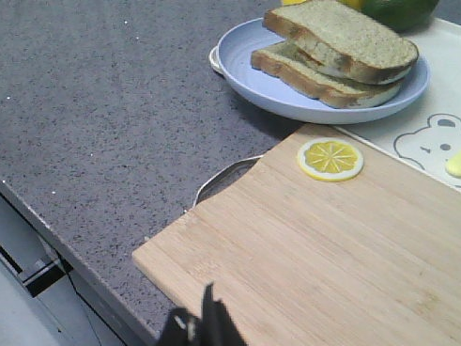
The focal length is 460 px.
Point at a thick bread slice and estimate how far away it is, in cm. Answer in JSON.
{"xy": [275, 60], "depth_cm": 50.3}
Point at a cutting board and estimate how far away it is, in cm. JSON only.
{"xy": [355, 284], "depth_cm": 33.9}
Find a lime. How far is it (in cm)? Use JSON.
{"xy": [398, 14], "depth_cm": 56.1}
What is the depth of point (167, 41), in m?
0.623
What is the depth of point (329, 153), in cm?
42.8
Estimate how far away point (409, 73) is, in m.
0.492
